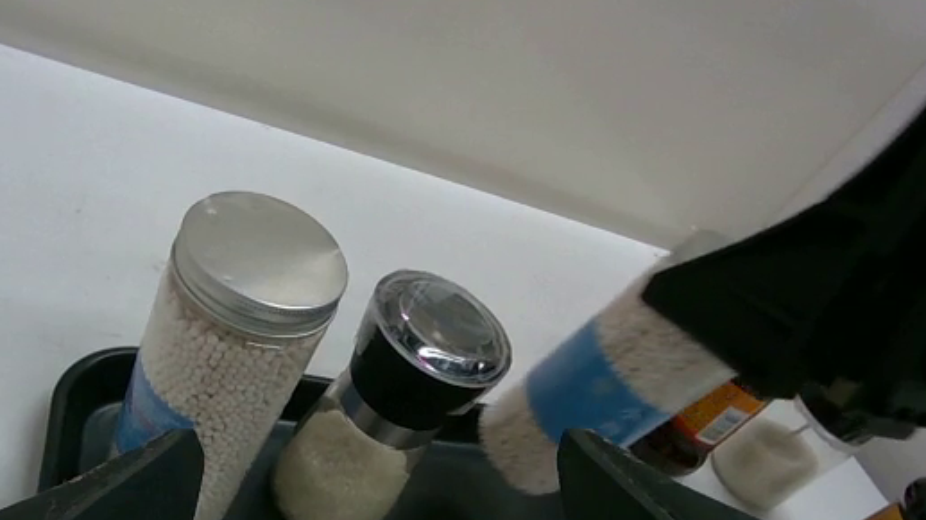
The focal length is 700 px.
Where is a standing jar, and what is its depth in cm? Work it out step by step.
Location: (242, 348)
Opposite edges: (149, 320), (289, 397)
Apparent span = √((289 - 149)² + (397 - 320)²) = 160 px
True span ≈ 5.5 cm
Depth = focal length × true span / apparent span = 700 × 5.5 / 160 = 24.1 cm
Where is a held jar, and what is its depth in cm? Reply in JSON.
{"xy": [602, 377], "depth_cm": 30.3}
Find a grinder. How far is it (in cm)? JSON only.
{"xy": [402, 397], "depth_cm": 27.2}
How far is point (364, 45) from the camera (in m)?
0.593
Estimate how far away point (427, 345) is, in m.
0.264
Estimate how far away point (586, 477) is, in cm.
12.8
